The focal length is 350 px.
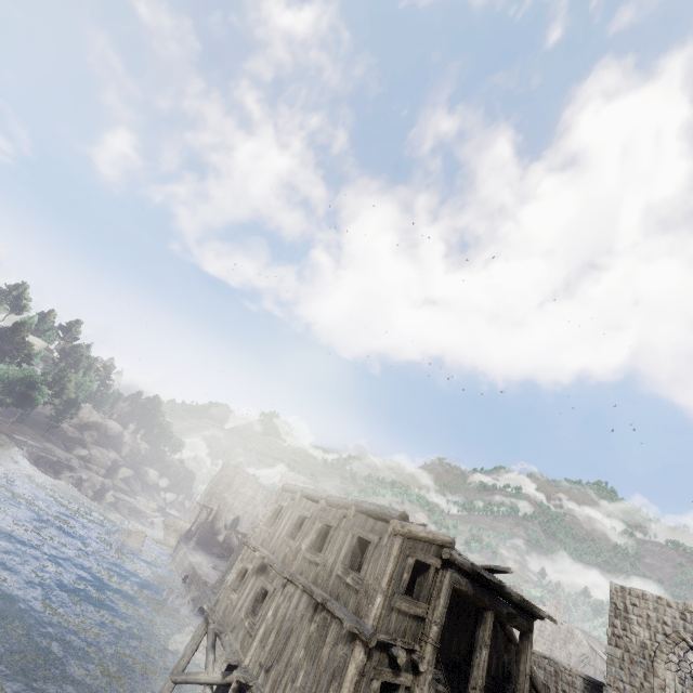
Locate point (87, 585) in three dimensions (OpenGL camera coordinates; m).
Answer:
(-18.24, -16.80, -24.38)

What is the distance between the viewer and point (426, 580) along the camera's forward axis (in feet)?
33.3

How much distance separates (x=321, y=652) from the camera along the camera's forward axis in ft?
30.6

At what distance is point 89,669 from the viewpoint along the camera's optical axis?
15.9m

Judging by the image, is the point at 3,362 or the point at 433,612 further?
the point at 3,362

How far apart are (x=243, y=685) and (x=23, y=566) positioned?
863 inches

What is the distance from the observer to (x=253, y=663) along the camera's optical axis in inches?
429

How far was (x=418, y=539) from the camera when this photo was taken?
10.3 m

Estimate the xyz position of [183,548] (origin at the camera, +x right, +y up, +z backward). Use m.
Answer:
(-18.61, -23.06, -39.56)

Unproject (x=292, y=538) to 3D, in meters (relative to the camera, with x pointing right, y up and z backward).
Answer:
(-2.19, -7.87, -14.19)

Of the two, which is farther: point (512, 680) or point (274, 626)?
point (512, 680)

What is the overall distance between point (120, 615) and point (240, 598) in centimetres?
1519

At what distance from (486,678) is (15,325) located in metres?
97.0

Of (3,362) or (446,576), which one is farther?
(3,362)

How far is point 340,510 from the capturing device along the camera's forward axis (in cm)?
1266

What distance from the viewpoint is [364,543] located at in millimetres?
11062

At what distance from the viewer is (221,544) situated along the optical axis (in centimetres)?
5172

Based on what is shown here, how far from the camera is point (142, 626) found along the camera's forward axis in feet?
72.9

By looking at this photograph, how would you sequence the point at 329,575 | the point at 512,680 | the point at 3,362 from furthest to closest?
the point at 3,362, the point at 512,680, the point at 329,575

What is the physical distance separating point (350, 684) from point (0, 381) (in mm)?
71736

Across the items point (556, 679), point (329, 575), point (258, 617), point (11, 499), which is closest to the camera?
point (329, 575)

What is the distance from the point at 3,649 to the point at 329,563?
51.2ft

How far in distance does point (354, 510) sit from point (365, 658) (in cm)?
395
